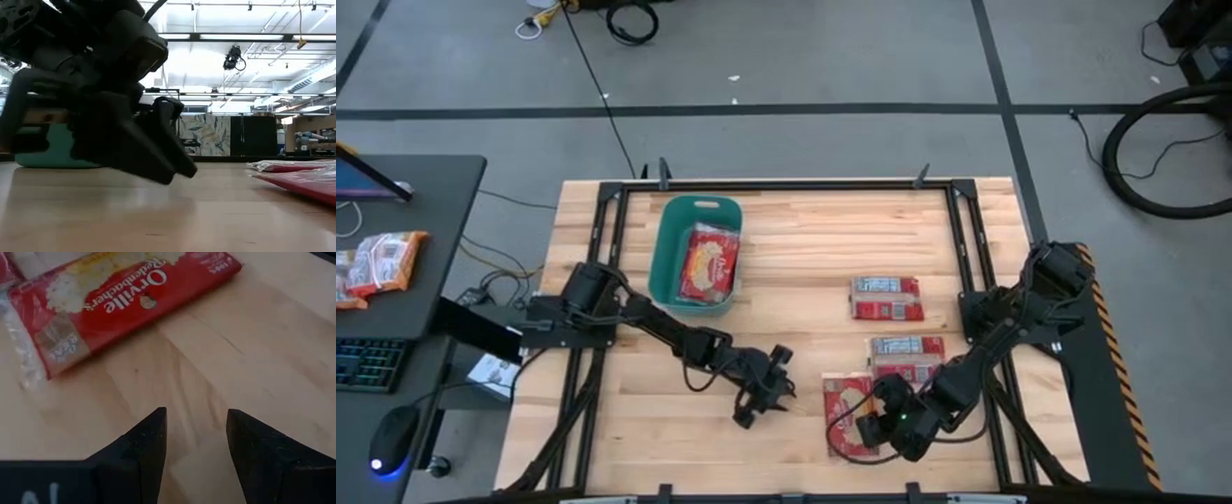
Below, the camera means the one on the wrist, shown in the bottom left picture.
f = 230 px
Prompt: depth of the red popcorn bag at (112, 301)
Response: 16.4 cm

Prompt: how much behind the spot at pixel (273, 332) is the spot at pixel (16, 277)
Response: 5.5 cm

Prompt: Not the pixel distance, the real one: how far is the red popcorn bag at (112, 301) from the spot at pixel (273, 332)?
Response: 11.4 cm

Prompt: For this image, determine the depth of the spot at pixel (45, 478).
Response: 3.5 cm

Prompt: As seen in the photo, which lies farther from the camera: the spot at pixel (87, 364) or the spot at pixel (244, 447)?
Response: The spot at pixel (87, 364)

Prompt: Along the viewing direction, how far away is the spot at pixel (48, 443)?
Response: 12.6 cm

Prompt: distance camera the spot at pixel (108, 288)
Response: 17.0 cm

